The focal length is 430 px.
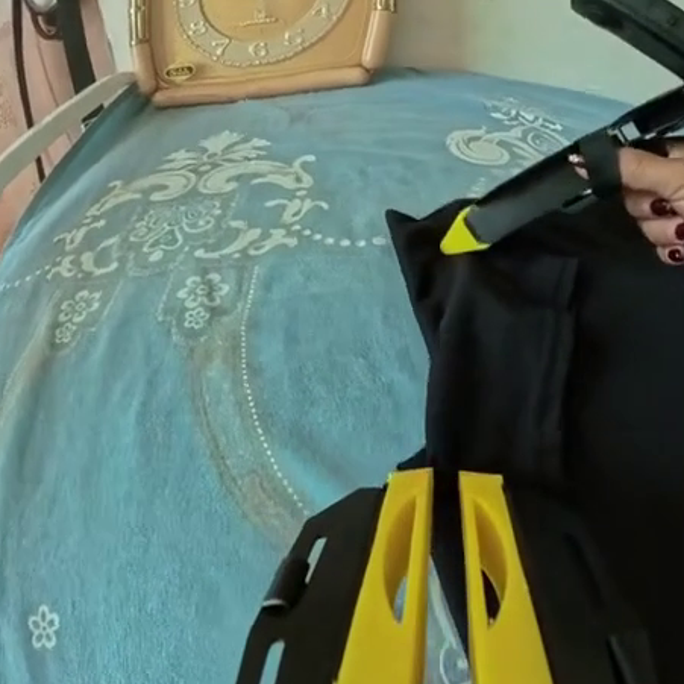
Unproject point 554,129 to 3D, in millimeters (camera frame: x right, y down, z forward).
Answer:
(254, -303, 509)

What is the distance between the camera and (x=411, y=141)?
1.543 ft

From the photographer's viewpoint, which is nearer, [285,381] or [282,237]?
[285,381]

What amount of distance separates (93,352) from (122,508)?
13.3 centimetres

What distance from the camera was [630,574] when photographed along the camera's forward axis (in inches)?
5.88

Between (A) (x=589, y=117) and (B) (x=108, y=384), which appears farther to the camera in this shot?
(A) (x=589, y=117)

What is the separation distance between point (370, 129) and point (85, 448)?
440 mm

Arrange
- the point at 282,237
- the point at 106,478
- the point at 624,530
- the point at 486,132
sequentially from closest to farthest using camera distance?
the point at 624,530, the point at 106,478, the point at 282,237, the point at 486,132

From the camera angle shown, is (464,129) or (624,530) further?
(464,129)

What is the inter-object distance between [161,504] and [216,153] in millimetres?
419

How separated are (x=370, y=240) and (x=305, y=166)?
15.7 centimetres

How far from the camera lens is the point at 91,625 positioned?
0.17m

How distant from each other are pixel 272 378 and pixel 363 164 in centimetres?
27.5

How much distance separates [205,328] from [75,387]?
0.10 meters

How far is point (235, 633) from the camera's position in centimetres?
15.9

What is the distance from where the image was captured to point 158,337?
294 millimetres

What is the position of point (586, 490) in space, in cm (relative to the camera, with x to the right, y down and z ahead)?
(12.5, 7.1, 18.5)

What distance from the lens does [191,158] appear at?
496mm

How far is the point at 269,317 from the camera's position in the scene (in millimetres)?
293

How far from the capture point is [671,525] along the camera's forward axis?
16.3cm

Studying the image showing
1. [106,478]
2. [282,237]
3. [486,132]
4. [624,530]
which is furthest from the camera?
[486,132]

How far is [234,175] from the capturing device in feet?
1.47

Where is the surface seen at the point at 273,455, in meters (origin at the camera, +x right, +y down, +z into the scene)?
(-0.037, 0.057, 0.220)
